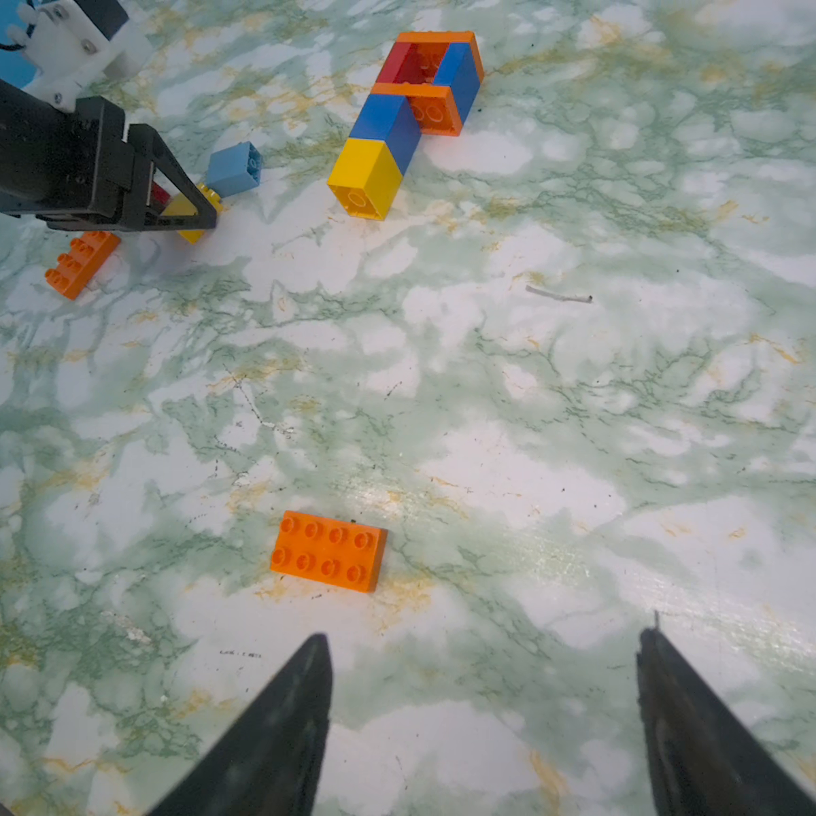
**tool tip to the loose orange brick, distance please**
17.9 cm

